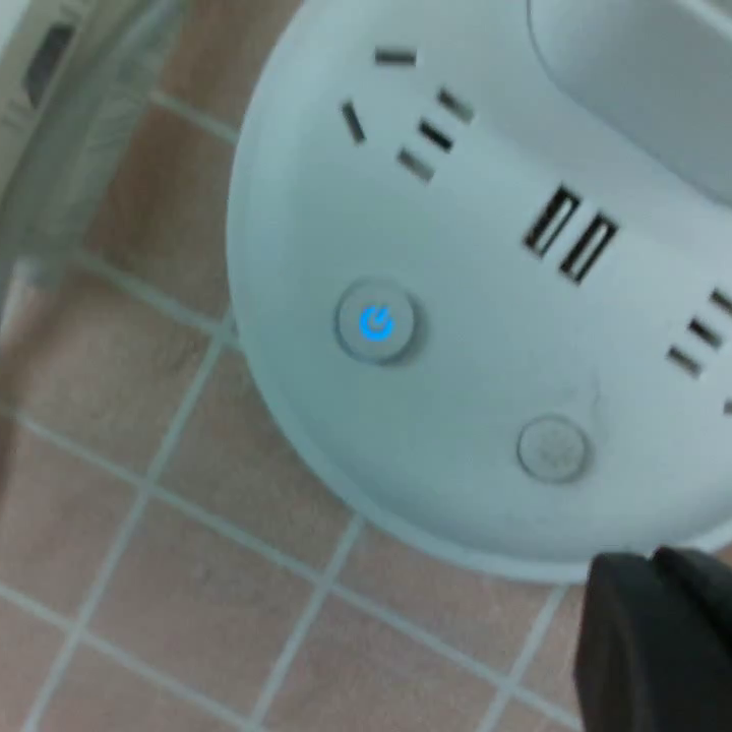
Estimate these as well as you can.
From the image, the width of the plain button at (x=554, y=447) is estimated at 1.4cm.
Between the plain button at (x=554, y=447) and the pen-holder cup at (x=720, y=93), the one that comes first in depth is the pen-holder cup.
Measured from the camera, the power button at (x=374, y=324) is 17.9cm away.
